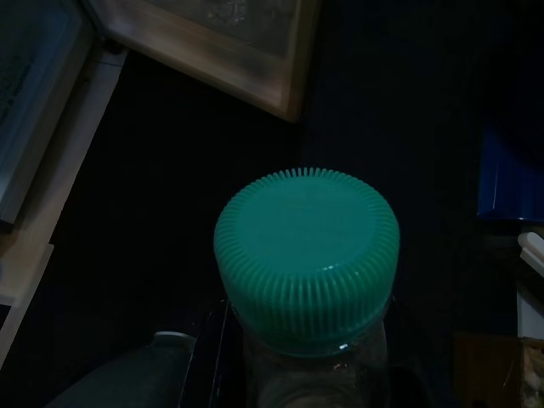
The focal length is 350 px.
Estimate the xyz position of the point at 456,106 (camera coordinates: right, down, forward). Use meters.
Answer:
(0.393, -0.204, 0.724)

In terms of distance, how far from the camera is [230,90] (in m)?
0.688

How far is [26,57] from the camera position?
2.076ft

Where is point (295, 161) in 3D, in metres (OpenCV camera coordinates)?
(0.043, -0.078, 0.667)

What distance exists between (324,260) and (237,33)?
0.587m

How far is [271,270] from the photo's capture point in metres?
0.060

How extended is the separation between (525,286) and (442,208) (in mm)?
204

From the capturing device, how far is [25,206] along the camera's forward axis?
2.170ft

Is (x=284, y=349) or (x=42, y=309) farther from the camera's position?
(x=42, y=309)

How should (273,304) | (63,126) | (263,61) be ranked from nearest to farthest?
(273,304) → (263,61) → (63,126)

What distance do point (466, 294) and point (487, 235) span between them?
125 mm

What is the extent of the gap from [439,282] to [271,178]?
644 mm

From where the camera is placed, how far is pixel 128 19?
0.692 meters

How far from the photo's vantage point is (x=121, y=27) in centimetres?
71.2

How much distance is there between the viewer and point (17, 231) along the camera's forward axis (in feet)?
2.107

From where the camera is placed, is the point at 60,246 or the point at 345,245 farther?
the point at 60,246

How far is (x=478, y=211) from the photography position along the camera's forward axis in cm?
66.4
